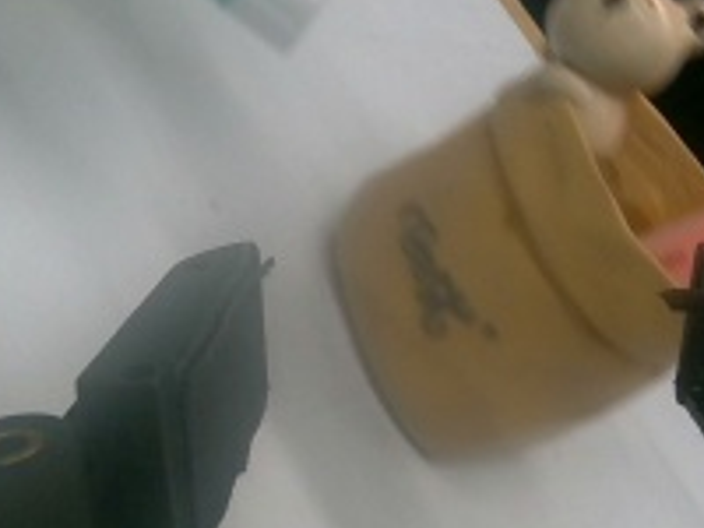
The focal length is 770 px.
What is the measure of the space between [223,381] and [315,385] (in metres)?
0.10

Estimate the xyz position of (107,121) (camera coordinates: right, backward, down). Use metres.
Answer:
(-0.056, -0.183, -0.033)

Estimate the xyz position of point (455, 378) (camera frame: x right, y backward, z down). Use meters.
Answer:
(0.023, -0.168, 0.025)

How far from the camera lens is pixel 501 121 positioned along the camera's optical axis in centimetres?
16.4

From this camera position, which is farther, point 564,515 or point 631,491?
point 631,491

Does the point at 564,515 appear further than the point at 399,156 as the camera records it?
No

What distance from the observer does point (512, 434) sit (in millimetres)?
174

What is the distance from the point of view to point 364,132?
0.25m

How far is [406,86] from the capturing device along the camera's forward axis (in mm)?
293

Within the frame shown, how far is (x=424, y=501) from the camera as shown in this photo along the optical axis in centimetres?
17.7

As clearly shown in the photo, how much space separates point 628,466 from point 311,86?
160mm

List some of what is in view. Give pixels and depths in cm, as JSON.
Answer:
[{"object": "cup", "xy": [498, 293], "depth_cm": 15.8}]

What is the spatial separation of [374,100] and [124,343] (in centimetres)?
20.7

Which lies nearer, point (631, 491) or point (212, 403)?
point (212, 403)

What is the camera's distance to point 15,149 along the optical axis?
162 millimetres

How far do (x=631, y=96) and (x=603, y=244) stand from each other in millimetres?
35

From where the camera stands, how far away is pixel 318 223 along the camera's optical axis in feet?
0.69

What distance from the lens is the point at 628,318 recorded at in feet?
0.47
